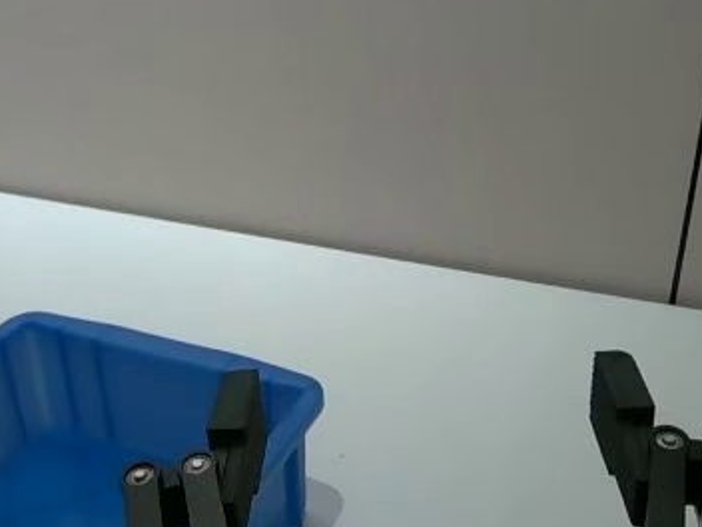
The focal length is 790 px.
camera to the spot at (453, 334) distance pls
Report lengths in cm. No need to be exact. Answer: approximately 54 cm
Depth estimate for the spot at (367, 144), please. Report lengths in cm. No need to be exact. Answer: approximately 60 cm
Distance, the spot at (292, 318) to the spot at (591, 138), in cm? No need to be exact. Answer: approximately 24 cm
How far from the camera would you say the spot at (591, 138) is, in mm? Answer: approximately 537 mm
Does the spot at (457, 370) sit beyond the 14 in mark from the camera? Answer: yes
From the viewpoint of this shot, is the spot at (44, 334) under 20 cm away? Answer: no
